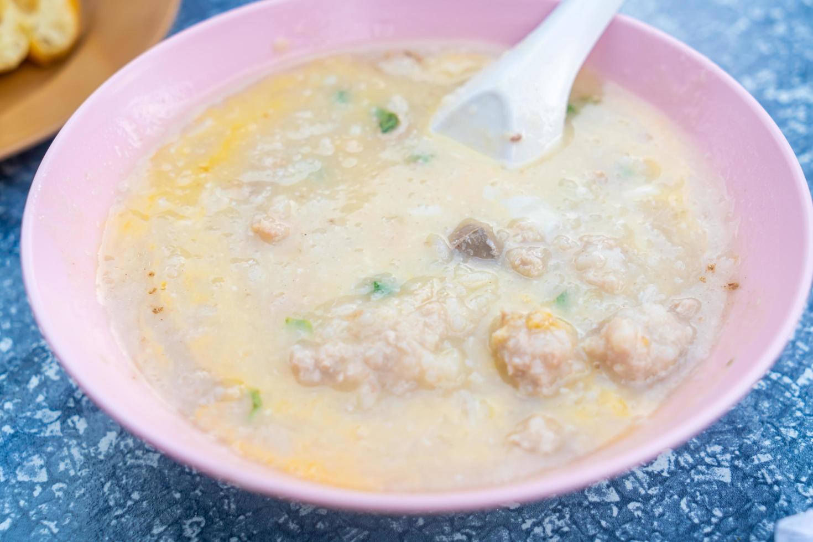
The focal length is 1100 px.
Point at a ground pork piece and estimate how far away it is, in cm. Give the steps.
Pixel: (396, 337)
Opposite edges: (293, 373), (495, 295)
Size in the image = sqrt((495 - 293)**2 + (373 - 295)**2) = 217 px
Actual size ~ 4.6 cm
Depth = focal length * actual size / size in the image = 1100 * 4.6 / 217 = 23.3 cm
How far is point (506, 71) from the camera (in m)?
0.279
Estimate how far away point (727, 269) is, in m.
0.249
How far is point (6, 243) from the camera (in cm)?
29.0
